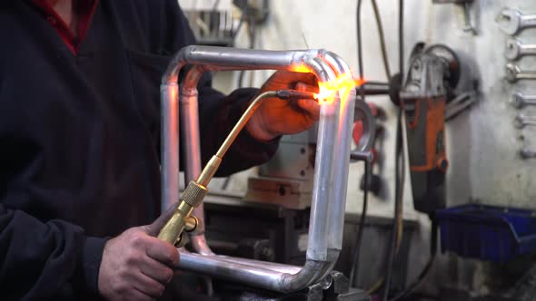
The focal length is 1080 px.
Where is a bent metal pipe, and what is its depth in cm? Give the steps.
Position in the image: (322, 172)
Endpoints: (223, 47), (306, 285)
Size in pixels = sqrt((306 - 223)^2 + (285 - 47)^2) = 252 px
Physical size ≈ 34.4 cm
Distance = focal length * physical size / size in pixels = 1080 * 34.4 / 252 = 147.4 cm
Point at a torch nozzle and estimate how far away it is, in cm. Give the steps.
Position in the image: (294, 94)
Endpoints: (275, 92), (315, 95)
Size in pixels = sqrt((315 - 275)^2 + (95 - 92)^2) = 40 px
Physical size ≈ 5.6 cm
Distance = focal length * physical size / size in pixels = 1080 * 5.6 / 40 = 151.2 cm
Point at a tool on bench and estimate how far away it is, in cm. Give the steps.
Position in the image: (429, 121)
Endpoints: (425, 211), (431, 46)
Size in pixels = sqrt((431 - 425)^2 + (211 - 46)^2) = 165 px
Physical size ≈ 31.6 cm
Distance = focal length * physical size / size in pixels = 1080 * 31.6 / 165 = 206.8 cm
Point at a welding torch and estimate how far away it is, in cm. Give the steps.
Position in the image: (211, 169)
Endpoints: (163, 240), (280, 90)
Size in pixels = sqrt((280 - 163)^2 + (240 - 90)^2) = 190 px
Physical size ≈ 26.6 cm
Distance = focal length * physical size / size in pixels = 1080 * 26.6 / 190 = 151.2 cm
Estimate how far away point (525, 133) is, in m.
2.038
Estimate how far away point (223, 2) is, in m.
2.659
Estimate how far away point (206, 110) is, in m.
1.909
